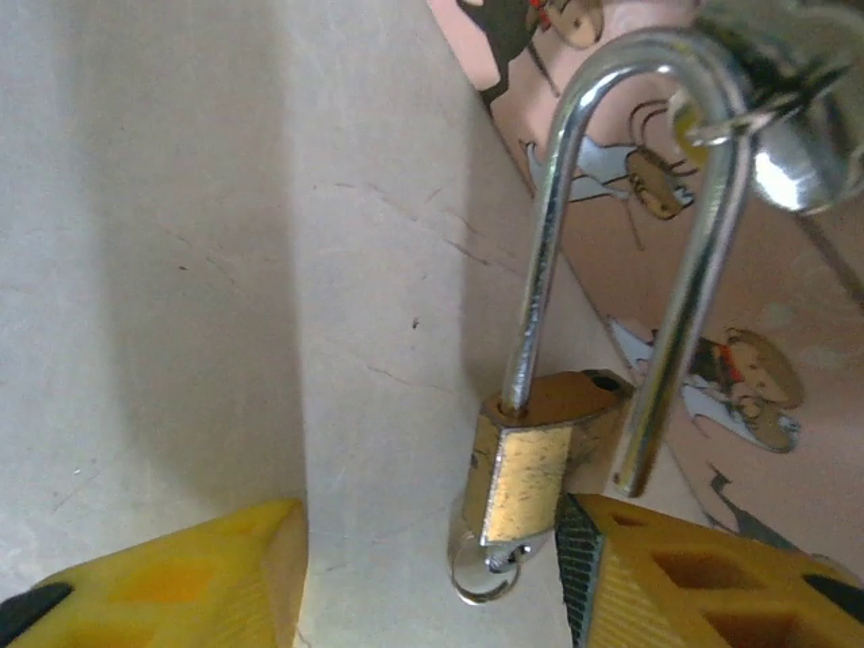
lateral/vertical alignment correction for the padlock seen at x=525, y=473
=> Slide 1.5 centimeters right and 1.3 centimeters up.
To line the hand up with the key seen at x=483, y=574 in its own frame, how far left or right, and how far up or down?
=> Shift 1.0 centimeters right and 2.0 centimeters down.
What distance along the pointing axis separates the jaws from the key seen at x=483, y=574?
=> Looks like 0.6 centimeters.
